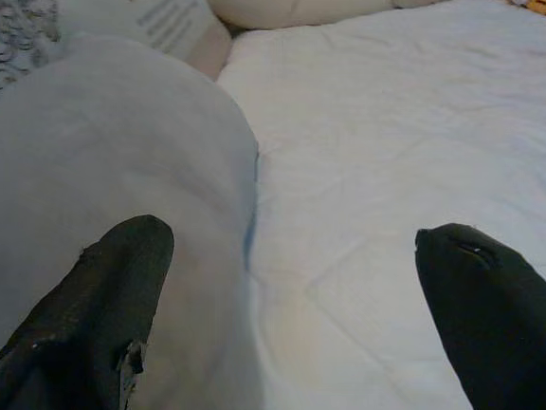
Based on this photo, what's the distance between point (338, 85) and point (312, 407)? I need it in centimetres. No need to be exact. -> about 59cm
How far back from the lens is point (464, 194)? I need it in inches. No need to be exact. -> about 17in
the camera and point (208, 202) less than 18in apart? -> yes
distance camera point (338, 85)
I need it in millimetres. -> about 725mm
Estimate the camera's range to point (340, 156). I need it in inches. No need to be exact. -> about 21in
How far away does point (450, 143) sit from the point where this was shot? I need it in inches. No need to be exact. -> about 20in
